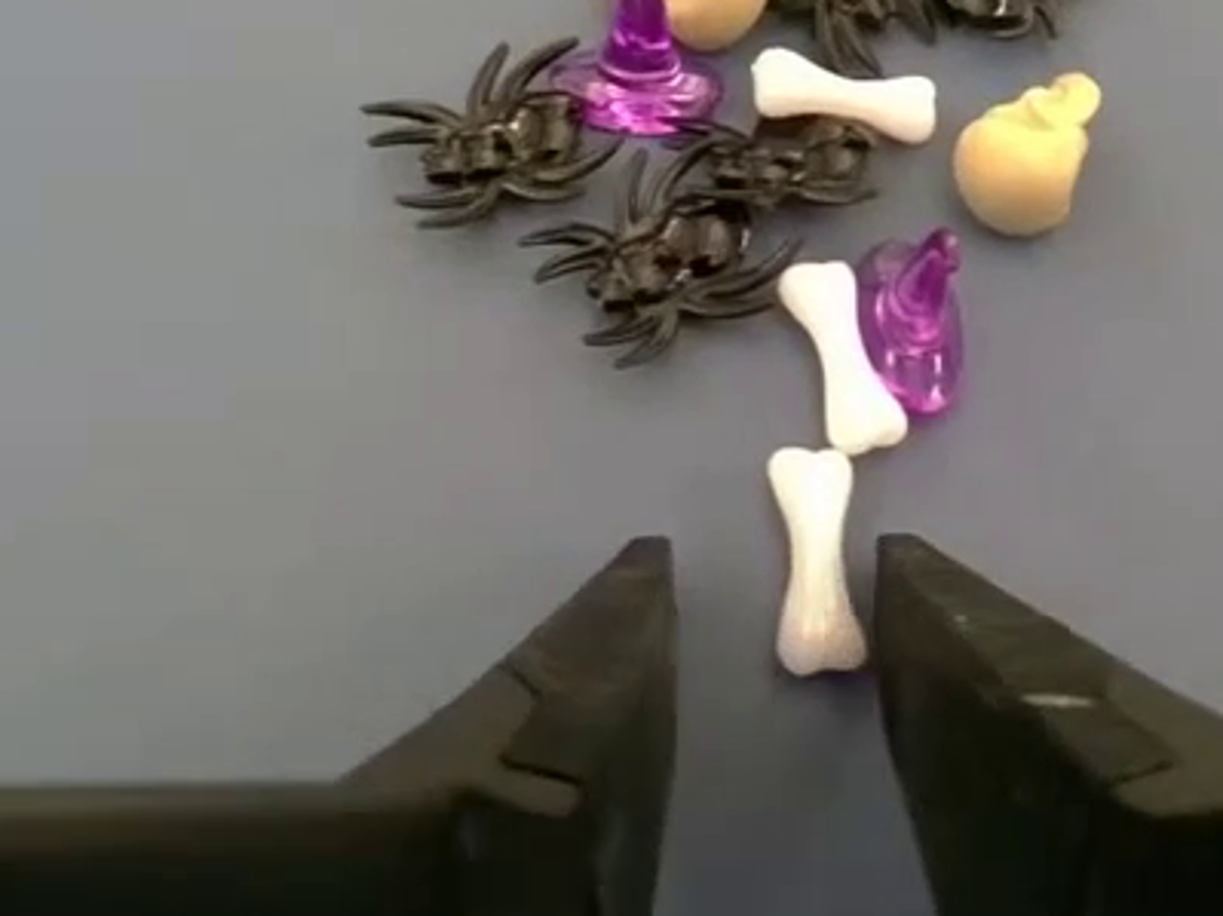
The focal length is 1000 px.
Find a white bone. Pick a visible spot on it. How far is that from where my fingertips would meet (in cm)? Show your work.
Where the fingertips would meet: pixel (775, 601), depth ≈ 10.9 cm
White bone: pixel (795, 90), depth ≈ 13.0 cm
Ahead = object depth - fingertip depth = 13.0 - 10.9 = 2.1 cm
Right of the fingertips ≈ 0.5 cm
Down from the fingertips ≈ -6.3 cm
Total distance = √(ahead² + right² + down²) = √(2.1² + 0.5² + (-6.3)²) = 6.7 cm
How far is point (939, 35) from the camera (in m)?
0.142
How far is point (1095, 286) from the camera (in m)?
0.125
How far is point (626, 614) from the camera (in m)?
0.084
